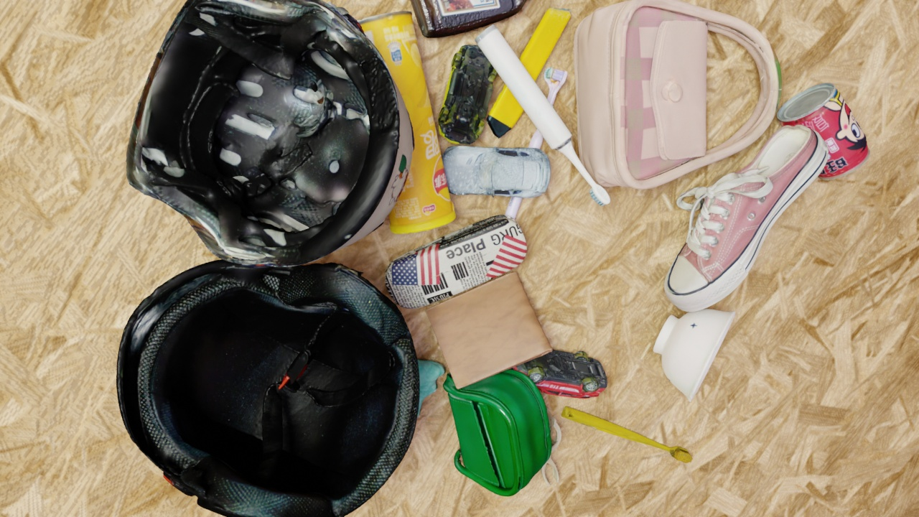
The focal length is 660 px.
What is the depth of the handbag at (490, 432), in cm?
75.0
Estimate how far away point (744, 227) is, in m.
0.69
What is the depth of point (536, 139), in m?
0.72
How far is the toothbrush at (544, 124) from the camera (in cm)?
68.9
